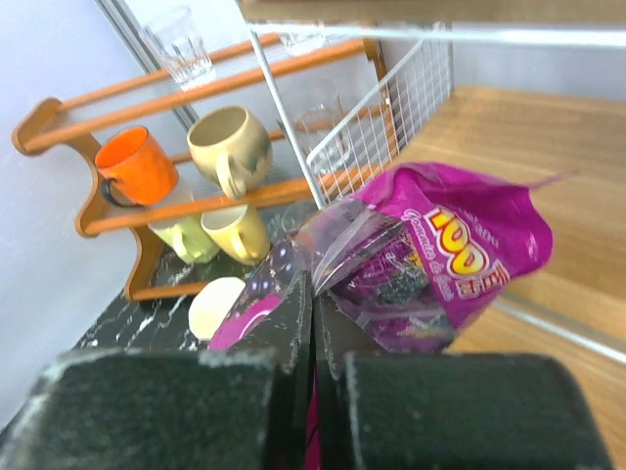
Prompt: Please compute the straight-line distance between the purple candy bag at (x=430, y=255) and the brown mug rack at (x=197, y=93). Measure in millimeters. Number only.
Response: 382

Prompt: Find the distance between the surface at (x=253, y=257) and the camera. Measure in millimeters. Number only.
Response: 569

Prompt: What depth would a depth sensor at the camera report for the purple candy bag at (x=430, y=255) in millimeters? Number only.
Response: 143

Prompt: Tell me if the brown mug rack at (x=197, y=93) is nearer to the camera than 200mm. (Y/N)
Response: N

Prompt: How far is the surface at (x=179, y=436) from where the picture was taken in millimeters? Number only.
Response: 31

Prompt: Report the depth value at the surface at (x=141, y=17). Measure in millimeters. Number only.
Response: 645

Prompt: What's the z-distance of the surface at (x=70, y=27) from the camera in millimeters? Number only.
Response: 608

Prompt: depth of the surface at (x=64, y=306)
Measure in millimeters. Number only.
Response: 692

